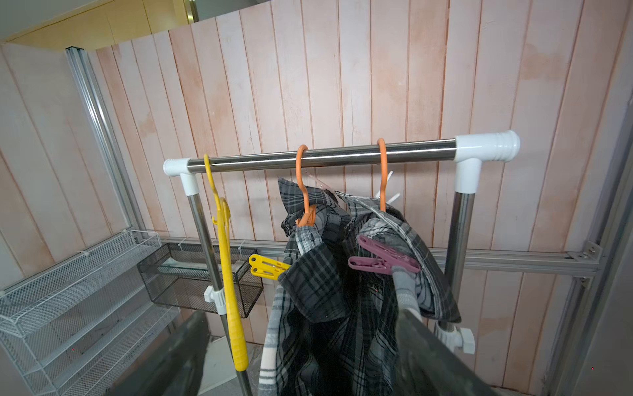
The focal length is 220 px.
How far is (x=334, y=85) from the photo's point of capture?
510mm

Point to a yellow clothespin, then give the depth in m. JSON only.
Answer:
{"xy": [266, 266], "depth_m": 0.246}

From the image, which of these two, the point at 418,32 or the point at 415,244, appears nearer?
the point at 415,244

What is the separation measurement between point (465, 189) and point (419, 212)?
0.296m

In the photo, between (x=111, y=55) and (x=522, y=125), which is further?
(x=111, y=55)

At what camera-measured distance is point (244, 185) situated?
0.651 metres

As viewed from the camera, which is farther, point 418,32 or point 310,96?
point 310,96

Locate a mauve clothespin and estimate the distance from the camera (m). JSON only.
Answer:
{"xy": [383, 257], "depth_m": 0.201}

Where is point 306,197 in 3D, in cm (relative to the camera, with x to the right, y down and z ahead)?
(-1.5, -0.1, 30.7)

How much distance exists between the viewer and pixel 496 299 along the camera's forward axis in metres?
0.558

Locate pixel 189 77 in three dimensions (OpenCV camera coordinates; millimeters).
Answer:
(-340, -299, 568)

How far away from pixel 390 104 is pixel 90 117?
838 millimetres

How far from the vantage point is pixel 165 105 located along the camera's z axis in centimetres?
60.2

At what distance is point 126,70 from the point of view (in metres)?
0.590

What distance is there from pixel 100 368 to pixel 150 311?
0.160 m

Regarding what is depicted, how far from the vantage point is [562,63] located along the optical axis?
40.0cm

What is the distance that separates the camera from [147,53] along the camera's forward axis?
1.859ft

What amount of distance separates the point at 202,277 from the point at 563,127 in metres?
0.831

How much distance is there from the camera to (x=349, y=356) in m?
0.070
